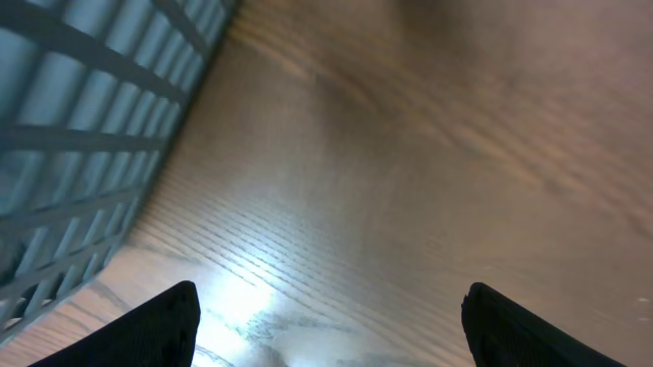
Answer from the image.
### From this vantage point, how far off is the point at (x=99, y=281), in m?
Approx. 0.282 m

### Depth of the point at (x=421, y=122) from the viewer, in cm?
Approx. 28.3 cm

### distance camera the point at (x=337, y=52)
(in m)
Approx. 0.278 m

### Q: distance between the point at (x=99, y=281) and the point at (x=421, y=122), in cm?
Approx. 30.9 cm

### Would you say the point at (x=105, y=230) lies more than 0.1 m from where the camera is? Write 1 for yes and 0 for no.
1

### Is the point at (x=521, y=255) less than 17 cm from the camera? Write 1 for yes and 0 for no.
0

